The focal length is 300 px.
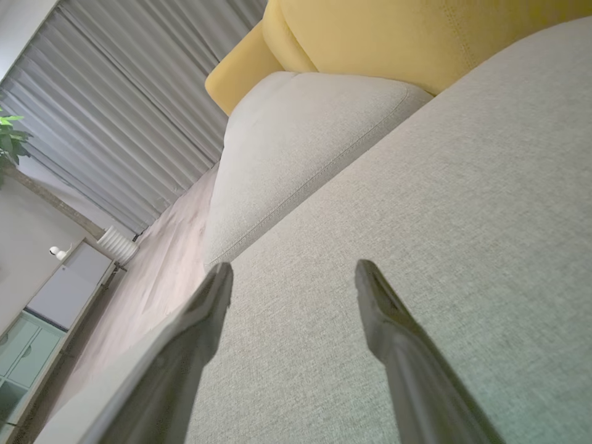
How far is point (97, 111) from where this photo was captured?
10.828ft

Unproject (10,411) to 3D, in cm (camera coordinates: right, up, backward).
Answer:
(-162.3, -107.2, -153.6)

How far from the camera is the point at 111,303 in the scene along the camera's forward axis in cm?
240.6

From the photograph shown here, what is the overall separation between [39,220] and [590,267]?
12.450 feet

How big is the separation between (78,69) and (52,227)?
64.41 inches

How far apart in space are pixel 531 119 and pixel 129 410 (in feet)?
0.966

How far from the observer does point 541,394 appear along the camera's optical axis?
11.7cm

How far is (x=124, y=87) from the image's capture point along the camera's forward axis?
3.243 m

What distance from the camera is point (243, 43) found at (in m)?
2.513

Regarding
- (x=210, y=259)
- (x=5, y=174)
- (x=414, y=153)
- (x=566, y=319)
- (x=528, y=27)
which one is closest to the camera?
(x=566, y=319)

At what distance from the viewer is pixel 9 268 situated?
2330mm

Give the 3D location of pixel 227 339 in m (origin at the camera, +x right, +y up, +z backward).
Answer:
(-0.063, -0.109, -0.272)

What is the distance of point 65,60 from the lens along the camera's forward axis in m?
3.056

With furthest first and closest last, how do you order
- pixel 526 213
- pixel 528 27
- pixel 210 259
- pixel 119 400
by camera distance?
pixel 210 259 → pixel 528 27 → pixel 526 213 → pixel 119 400

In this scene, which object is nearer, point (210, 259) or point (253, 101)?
point (210, 259)

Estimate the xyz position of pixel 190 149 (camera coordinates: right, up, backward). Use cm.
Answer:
(-123.3, 84.3, -360.7)

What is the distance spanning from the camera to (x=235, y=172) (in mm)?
821

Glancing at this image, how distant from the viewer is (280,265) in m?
0.308

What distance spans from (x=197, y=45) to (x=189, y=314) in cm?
372.8

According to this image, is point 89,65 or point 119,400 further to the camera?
point 89,65

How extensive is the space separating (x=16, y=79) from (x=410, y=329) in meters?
4.413

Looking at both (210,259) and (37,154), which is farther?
(37,154)

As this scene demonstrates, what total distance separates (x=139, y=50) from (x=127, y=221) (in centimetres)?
195.9
